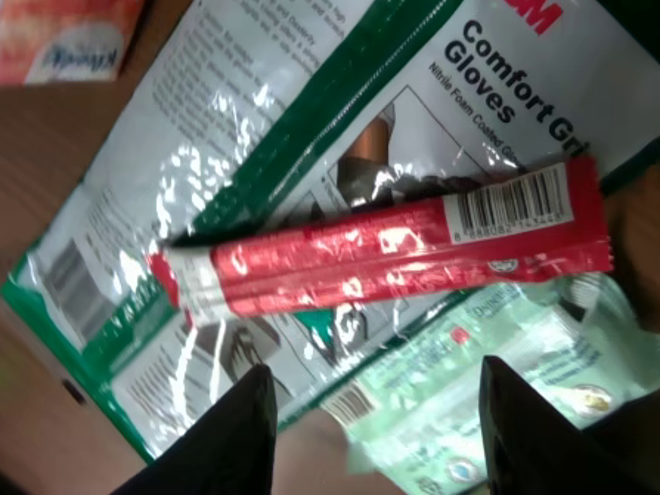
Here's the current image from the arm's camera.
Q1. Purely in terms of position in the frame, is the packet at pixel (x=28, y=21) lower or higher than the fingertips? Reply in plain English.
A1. In the frame, the packet at pixel (x=28, y=21) appears higher than the fingertips.

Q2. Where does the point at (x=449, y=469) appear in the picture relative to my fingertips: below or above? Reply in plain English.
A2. In the picture, the point at (x=449, y=469) is below the fingertips.

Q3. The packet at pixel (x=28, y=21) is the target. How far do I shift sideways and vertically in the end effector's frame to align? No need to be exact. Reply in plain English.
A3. Aligning the claw with the packet at pixel (x=28, y=21) in gripper coordinates takes 10cm to the left and 7cm up.

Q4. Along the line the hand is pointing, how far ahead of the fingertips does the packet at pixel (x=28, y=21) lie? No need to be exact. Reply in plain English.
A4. Ignoring sideways offset, the packet at pixel (x=28, y=21) is ahead of the fingertips along the approach axis by 7cm.

